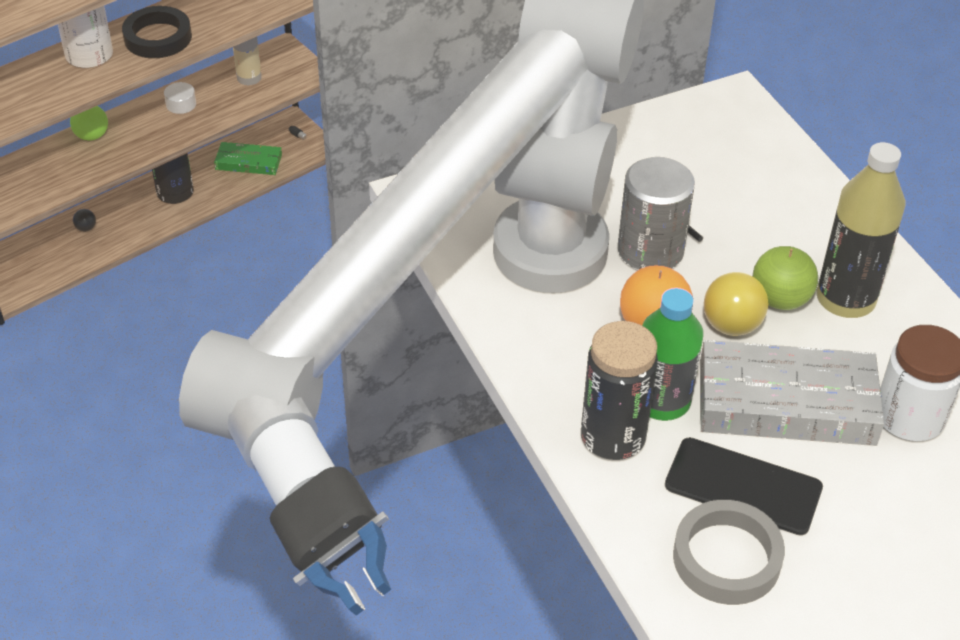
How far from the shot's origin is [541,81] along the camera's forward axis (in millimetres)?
1508

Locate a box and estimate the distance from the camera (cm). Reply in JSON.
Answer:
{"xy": [790, 393], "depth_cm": 152.7}

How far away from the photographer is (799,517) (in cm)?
145.9

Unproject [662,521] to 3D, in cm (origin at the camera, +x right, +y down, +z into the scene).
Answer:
(17.3, 19.1, 146.4)

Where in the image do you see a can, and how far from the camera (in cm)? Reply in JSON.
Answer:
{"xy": [655, 213], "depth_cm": 162.0}

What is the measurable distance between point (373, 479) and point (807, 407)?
0.97m

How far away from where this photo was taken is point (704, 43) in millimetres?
2024

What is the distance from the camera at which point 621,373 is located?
55.74 inches

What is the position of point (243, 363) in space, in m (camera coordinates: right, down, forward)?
(-0.217, 0.040, 1.420)

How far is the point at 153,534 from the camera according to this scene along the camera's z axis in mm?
2268

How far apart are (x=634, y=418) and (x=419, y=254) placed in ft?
0.85

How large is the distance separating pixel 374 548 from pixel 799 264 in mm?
580

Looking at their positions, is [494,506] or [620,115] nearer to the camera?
[620,115]

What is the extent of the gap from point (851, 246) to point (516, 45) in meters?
0.40

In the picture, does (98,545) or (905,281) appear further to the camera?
(98,545)

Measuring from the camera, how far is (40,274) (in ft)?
8.56

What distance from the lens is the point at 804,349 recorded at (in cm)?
156.7

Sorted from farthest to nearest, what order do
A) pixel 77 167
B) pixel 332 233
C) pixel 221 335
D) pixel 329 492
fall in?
pixel 77 167 → pixel 332 233 → pixel 221 335 → pixel 329 492

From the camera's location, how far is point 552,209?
160.9 cm
